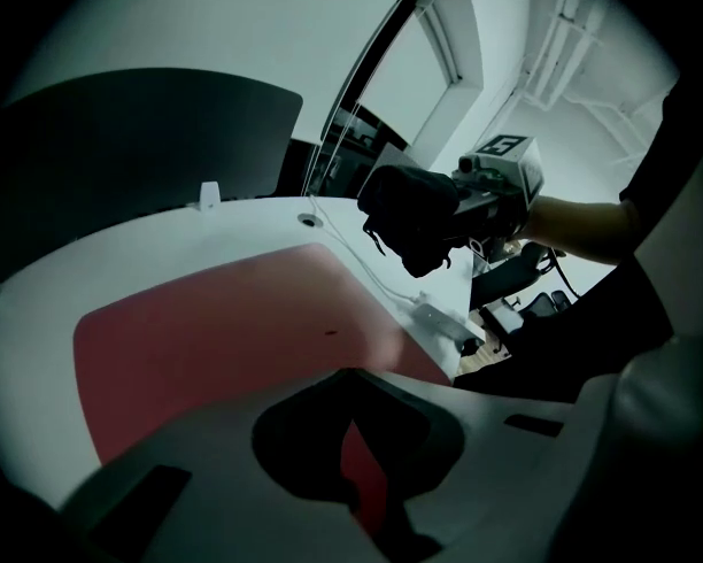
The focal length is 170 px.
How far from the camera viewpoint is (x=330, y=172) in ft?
2.75

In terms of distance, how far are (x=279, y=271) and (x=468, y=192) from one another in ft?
0.91

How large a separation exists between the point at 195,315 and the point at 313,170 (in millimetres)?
742

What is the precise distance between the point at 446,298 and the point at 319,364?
0.44 m

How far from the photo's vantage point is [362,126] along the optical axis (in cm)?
74.9

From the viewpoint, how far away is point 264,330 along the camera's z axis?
193 mm

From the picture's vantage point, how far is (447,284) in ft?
1.84

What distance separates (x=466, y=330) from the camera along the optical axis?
0.35 m

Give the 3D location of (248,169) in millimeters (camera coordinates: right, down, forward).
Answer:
(-209, -232, 290)

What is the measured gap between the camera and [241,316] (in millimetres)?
189

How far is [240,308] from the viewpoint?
0.19 metres

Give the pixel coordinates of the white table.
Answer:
[131, 251]

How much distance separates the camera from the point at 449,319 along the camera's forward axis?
1.126ft

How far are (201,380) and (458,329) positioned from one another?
454 mm

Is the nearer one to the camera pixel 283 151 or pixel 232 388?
pixel 232 388

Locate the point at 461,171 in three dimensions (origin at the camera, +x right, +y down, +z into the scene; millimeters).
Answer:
(137, -138, 177)

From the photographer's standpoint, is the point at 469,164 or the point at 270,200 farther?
the point at 270,200
